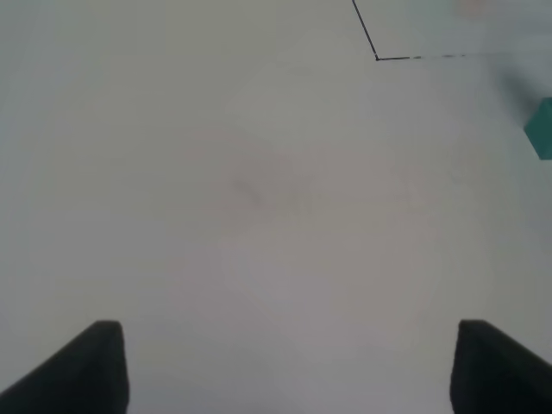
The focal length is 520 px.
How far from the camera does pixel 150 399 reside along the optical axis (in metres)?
0.324

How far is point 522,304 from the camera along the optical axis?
384mm

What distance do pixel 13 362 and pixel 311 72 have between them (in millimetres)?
349

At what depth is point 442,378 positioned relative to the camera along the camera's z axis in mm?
348

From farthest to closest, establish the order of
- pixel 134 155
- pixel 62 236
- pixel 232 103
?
pixel 232 103 > pixel 134 155 > pixel 62 236

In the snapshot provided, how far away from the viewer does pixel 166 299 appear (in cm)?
36.2

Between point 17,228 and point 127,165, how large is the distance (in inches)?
3.64

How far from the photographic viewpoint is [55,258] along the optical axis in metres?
0.371

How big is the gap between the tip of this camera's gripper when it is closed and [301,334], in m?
0.239

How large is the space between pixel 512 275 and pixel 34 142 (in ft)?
1.278

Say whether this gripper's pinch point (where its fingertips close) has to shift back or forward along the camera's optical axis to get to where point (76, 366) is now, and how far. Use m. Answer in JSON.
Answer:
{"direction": "back", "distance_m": 0.028}

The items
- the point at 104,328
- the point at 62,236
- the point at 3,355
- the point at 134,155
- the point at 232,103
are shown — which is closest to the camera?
the point at 104,328

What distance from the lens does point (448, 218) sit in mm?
421

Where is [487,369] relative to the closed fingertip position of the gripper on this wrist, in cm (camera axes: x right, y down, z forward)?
(3.8, 0.2, -1.8)

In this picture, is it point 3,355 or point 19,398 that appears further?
point 3,355

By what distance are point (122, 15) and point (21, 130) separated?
0.554 ft

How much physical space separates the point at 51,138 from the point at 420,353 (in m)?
0.331

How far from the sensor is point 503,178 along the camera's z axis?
1.479ft

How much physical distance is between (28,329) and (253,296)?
0.481 feet

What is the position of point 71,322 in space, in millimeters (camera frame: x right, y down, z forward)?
(-138, 73, 347)

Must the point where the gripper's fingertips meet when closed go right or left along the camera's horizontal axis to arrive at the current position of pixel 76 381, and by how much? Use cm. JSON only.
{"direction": "left", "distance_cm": 4.0}

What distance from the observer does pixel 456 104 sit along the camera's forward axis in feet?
1.629

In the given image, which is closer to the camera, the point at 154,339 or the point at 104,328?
the point at 104,328

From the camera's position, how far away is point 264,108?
0.473 meters

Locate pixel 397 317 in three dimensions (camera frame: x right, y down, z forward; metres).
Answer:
(0.082, 0.076, 0.369)

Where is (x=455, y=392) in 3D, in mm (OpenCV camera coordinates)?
(41, 42, 123)
